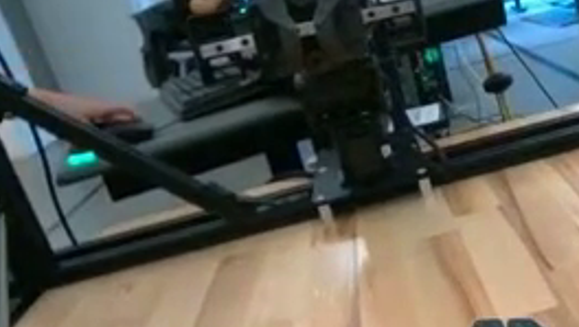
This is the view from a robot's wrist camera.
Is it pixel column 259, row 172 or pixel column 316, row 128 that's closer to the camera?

pixel column 316, row 128

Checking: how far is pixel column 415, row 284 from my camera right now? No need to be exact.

54 cm

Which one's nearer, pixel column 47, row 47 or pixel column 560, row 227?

pixel column 560, row 227

